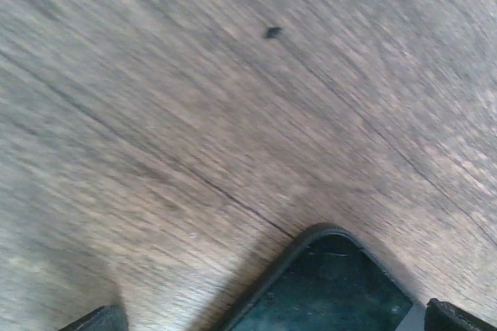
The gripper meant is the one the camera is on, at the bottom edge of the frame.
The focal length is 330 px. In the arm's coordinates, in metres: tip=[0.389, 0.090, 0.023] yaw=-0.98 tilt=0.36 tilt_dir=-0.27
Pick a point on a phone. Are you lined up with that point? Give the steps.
Phone: pixel (324, 328)
Where the gripper would land: (268, 311)
Gap right in the picture ~ 0.020 m
Gap up in the picture ~ -0.010 m
Picture right, in the arm's axes = (cos(yaw), sin(yaw)) = (cos(-0.98), sin(-0.98)) = (0.557, -0.830)
Picture up, in the arm's axes = (-sin(yaw), cos(yaw)) = (0.830, 0.557)
Move = gap right * picture right + gap up * picture up = 0.020 * (0.557, -0.830) + (-0.010) * (0.830, 0.557) = (0.003, -0.022) m
New position = tip + move = (0.389, 0.090) + (0.003, -0.022) = (0.392, 0.068) m
Length of the move = sqrt(0.003**2 + (-0.022)**2) = 0.022 m
Lined up (within 0.02 m)? 0.022 >= 0.02, so no
